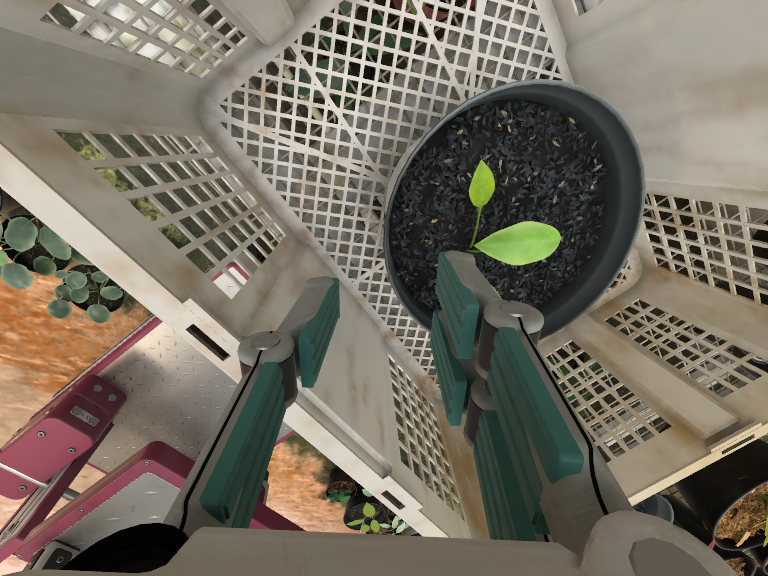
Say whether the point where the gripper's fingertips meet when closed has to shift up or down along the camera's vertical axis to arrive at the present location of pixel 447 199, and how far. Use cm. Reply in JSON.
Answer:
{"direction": "up", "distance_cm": 7.6}

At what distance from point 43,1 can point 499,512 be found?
235mm

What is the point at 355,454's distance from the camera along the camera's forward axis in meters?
0.228

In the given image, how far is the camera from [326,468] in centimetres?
151.3

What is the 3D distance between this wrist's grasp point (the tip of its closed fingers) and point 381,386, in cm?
19.7

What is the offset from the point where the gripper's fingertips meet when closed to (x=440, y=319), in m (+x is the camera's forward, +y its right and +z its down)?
(0.010, 0.022, 0.001)

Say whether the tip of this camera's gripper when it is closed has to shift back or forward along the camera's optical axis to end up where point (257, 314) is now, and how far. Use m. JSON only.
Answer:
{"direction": "forward", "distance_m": 0.086}

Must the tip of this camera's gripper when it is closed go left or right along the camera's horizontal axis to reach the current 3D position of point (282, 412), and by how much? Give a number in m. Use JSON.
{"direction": "left", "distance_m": 0.028}

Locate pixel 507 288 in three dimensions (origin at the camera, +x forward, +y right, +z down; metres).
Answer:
(0.294, 0.105, 0.000)

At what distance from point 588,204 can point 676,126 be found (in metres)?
0.084

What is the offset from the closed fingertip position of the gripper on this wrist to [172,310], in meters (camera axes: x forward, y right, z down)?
(0.040, -0.104, -0.001)

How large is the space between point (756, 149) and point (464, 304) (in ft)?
0.920

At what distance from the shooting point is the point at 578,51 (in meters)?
0.295

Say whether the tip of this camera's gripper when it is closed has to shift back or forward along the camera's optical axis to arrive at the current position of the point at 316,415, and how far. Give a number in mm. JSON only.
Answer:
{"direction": "forward", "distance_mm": 84}

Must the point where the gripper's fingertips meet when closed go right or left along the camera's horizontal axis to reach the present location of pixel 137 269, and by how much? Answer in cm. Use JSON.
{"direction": "left", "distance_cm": 11.4}

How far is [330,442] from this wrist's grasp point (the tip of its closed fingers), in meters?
0.129

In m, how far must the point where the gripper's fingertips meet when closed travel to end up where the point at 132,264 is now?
0.121

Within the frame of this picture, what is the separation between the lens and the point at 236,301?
20.6cm

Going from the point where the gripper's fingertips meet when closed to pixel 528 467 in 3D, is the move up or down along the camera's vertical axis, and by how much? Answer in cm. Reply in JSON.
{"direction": "down", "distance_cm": 1.9}

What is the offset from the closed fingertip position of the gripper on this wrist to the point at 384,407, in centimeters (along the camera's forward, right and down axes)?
(16.3, 0.0, 8.9)
